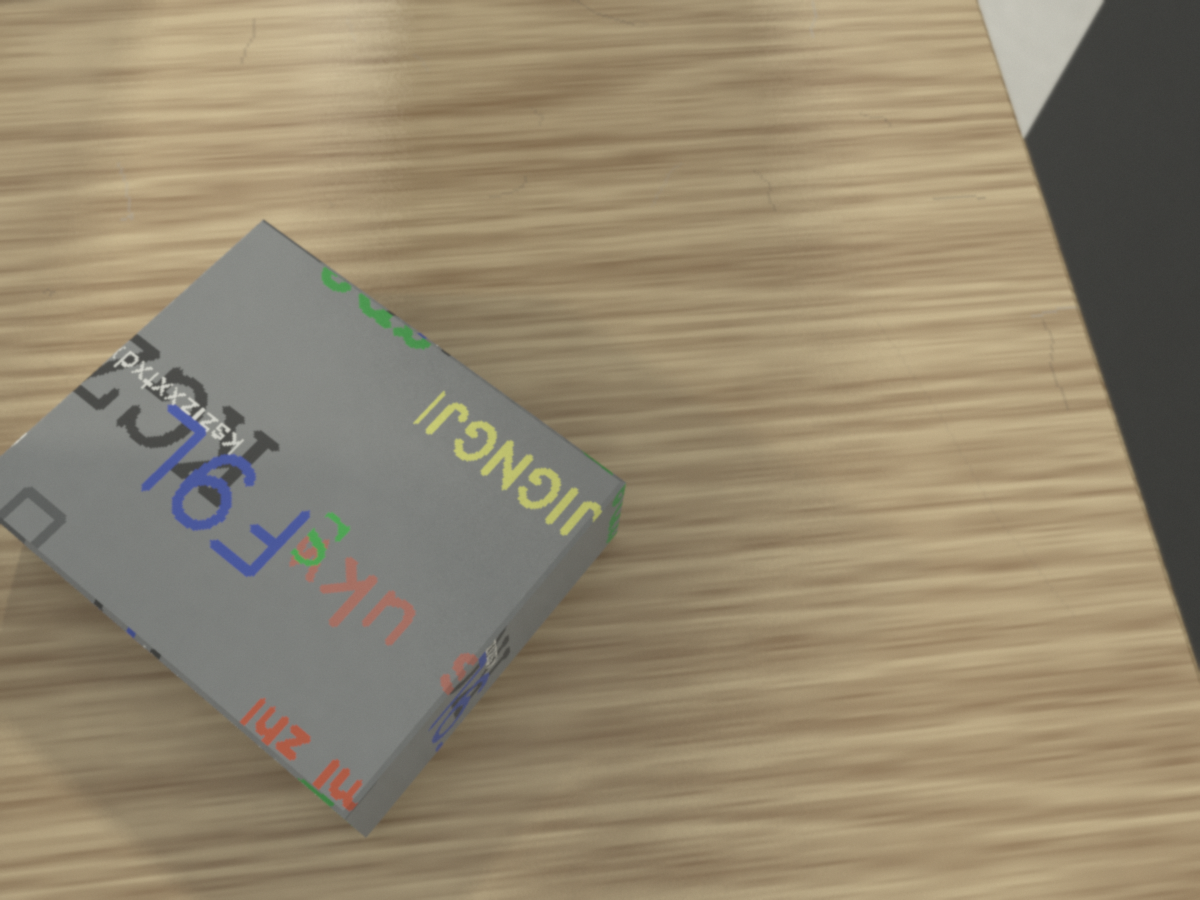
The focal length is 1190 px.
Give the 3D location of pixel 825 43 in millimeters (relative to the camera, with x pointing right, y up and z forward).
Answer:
(55, 99, 289)

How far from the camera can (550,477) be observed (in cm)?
20.9

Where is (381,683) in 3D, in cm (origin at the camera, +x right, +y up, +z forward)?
(-3.5, -3.8, 19.2)

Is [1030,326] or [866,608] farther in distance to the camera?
[1030,326]

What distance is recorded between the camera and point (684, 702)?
22.1 cm

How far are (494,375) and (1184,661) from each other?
147 millimetres

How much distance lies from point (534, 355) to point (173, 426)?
0.075 m

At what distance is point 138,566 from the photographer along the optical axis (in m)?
0.198

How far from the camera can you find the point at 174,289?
0.826 feet

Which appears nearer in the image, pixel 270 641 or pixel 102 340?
pixel 270 641

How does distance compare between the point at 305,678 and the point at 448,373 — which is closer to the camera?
the point at 305,678

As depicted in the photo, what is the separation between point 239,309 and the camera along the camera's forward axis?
21.9cm

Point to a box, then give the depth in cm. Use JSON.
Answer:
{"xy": [310, 517], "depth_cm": 20.3}

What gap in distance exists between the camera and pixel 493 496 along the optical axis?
0.207 metres

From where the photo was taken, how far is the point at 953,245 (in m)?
0.266

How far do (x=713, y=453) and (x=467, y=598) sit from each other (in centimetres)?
6.7

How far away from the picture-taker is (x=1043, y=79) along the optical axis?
1.425 m

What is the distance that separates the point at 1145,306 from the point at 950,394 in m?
0.659
